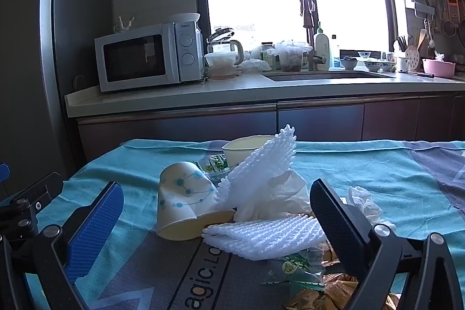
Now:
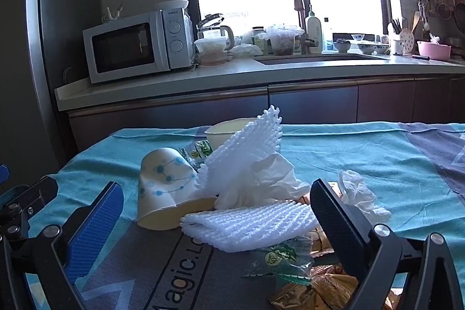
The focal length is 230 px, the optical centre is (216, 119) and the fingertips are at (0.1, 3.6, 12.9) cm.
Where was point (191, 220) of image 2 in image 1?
[214, 231]
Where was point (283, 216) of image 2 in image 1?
[299, 228]
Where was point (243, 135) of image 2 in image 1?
[263, 152]
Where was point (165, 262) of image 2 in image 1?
[184, 270]
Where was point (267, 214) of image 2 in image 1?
[285, 226]
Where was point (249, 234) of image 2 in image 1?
[273, 244]
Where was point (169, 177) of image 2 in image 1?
[189, 190]
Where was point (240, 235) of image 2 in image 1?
[265, 244]
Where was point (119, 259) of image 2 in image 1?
[138, 268]
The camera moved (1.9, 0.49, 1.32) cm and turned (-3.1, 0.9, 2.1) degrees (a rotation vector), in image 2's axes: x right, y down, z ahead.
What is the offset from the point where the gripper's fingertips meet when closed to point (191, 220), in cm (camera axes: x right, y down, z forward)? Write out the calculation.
Match in image 1: (214, 231)
Lens distortion: too large to triangulate
Depth by eye ≈ 16.5 cm
Right of the camera ≈ -1.9 cm
Down from the camera ≈ 7.8 cm
From the fingertips = (right, down, depth) − fingertips = (-1.9, 7.8, 16.5) − (0.1, 3.6, 12.9) = (-2.0, 4.2, 3.6) cm
Is that point where the fingertips would close? no
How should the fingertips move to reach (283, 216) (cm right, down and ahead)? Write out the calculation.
Match in image 1: (299, 228)
Lens distortion: too large to triangulate
Depth by eye ≈ 16.1 cm
Right of the camera ≈ 5.1 cm
Down from the camera ≈ 7.5 cm
From the fingertips = (right, down, depth) − fingertips = (5.1, 7.5, 16.1) − (0.1, 3.6, 12.9) = (5.0, 3.9, 3.2) cm
Is that point where the fingertips would close? no
